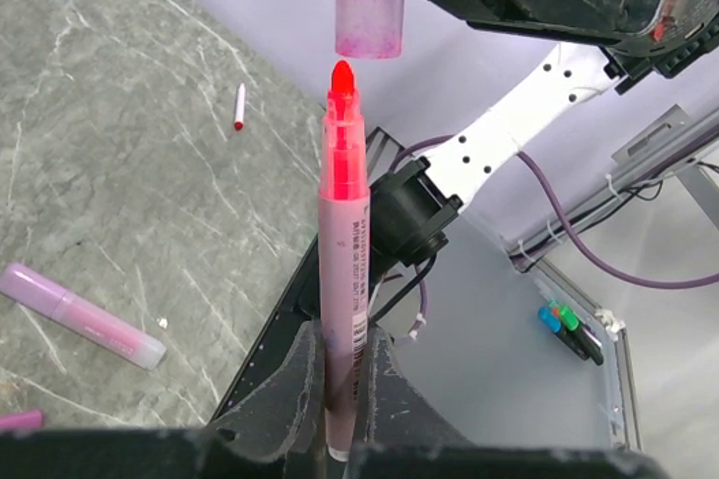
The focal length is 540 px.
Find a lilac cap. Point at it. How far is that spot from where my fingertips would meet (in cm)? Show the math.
Where the fingertips would meet: at (353, 338), depth ≈ 14.9 cm
Lilac cap: at (29, 288), depth ≈ 36.0 cm
Forward = object depth - fingertip depth = 36.0 - 14.9 = 21.1 cm
Right of the fingertips ≈ -22.9 cm
Down from the fingertips ≈ -0.8 cm
Distance = √(forward² + right² + down²) = √(21.1² + (-22.9)² + (-0.8)²) = 31.1 cm
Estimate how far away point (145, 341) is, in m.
0.388
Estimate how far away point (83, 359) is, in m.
0.375
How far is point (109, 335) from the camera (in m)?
0.378
